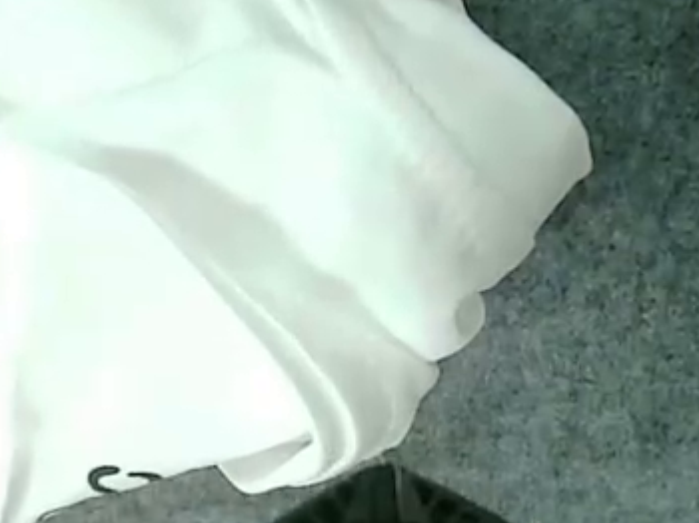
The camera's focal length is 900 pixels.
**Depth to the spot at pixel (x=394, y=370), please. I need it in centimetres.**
about 16.6 centimetres

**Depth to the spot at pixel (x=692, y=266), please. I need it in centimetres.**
about 18.9 centimetres

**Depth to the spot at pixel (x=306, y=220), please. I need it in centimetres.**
about 16.0 centimetres

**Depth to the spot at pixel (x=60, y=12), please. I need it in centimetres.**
about 16.4 centimetres

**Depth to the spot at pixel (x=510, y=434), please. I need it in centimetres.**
about 20.1 centimetres

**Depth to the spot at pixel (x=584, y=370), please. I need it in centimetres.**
about 19.7 centimetres

